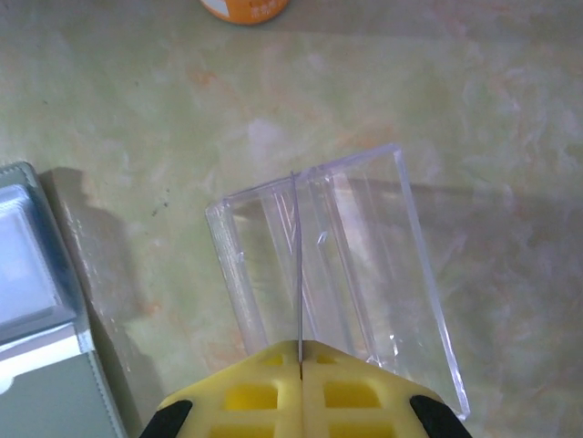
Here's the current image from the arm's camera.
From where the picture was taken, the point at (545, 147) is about 19 cm away.
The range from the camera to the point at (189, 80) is 18 cm.
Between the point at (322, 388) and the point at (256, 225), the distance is 12 cm.
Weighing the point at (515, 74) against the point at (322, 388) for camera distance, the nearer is the point at (322, 388).
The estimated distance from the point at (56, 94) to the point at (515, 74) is 24 cm.
